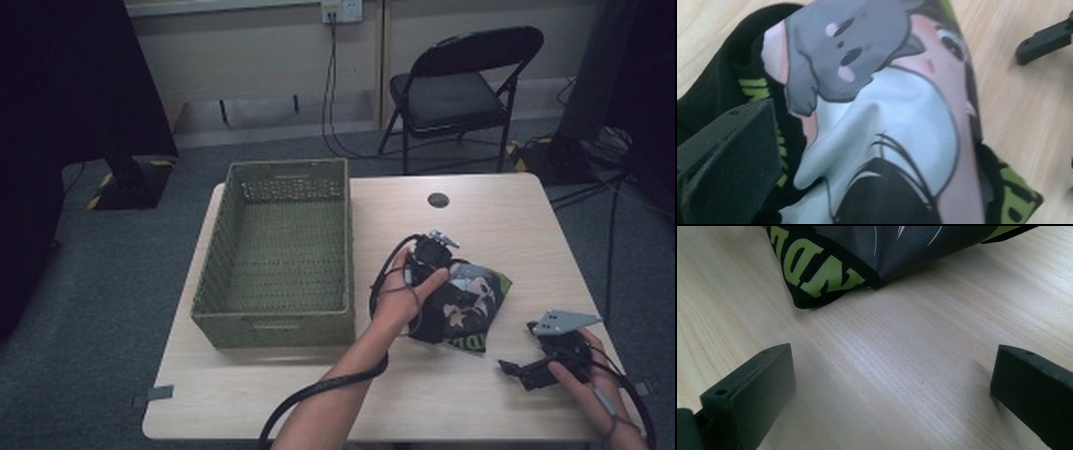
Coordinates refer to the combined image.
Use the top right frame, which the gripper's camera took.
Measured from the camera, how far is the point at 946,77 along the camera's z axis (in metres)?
0.117

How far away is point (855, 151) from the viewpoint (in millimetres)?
111

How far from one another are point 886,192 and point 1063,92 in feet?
0.677

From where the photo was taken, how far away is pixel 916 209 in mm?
91

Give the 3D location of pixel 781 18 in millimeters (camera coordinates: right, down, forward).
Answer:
(-47, -47, 160)

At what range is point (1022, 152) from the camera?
0.207m

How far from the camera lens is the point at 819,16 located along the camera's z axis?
15.1cm

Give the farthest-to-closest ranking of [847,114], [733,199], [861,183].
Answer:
[847,114] → [861,183] → [733,199]

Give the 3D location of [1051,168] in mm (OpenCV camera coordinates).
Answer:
(118, 38, 207)

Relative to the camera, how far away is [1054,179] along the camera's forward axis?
20.5 cm

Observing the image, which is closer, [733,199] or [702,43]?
[733,199]

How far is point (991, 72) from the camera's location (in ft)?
0.745

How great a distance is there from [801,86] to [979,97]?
0.128 metres

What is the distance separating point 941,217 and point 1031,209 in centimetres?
10.9

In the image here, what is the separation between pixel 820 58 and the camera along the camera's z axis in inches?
5.49

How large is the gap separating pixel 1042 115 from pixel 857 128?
16.9cm

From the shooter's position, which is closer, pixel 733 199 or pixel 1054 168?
pixel 733 199

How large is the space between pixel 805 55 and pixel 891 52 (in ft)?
0.149

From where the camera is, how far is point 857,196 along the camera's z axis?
0.094 meters

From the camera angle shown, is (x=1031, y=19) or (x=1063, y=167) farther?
(x=1031, y=19)

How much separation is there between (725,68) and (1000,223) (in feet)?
0.486

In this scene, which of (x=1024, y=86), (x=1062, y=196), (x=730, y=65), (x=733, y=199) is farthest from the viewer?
(x=1024, y=86)

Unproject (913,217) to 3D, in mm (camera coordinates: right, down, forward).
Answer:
(11, 29, 90)
